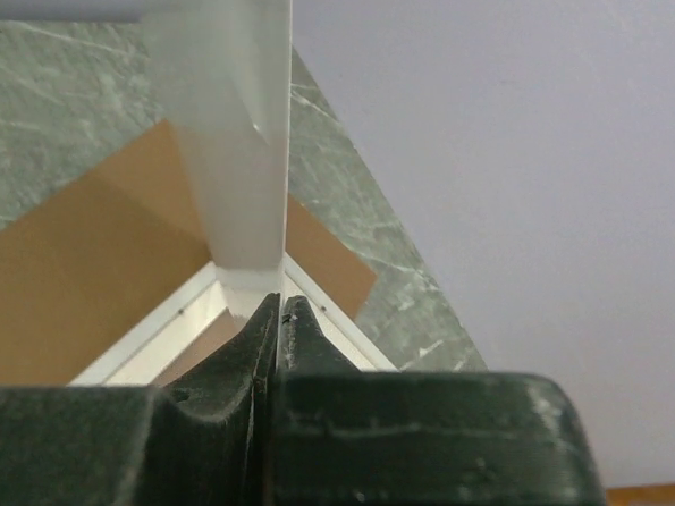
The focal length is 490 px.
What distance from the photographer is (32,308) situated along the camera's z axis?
1.223ft

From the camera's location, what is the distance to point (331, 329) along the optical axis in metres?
0.525

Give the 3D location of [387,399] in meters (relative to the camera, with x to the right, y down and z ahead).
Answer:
(0.003, 0.010, 0.033)

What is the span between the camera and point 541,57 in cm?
51.4

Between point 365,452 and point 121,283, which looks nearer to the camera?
point 365,452

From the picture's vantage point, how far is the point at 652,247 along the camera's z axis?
497 millimetres

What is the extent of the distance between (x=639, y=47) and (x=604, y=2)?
5.3 cm

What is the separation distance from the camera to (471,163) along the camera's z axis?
0.598 metres

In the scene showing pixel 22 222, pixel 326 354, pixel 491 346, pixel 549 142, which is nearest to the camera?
pixel 326 354

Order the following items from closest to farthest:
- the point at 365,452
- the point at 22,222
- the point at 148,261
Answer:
1. the point at 365,452
2. the point at 22,222
3. the point at 148,261

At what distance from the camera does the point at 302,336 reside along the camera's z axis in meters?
0.106

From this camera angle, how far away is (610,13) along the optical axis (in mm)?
465

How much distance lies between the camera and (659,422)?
0.539 m

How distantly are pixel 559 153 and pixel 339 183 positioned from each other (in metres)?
0.258

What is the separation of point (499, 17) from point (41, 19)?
0.495 metres

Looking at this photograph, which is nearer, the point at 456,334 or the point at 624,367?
the point at 624,367

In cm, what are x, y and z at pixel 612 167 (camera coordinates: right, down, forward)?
(27.1, -8.5, 50.1)

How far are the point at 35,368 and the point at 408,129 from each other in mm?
493

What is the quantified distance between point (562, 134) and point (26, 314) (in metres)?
0.529

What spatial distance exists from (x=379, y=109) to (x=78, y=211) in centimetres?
40.3

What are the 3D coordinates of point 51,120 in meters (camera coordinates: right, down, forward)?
(-0.274, -0.127, 0.450)

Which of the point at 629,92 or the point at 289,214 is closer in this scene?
the point at 629,92

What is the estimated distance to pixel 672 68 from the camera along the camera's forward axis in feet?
1.470
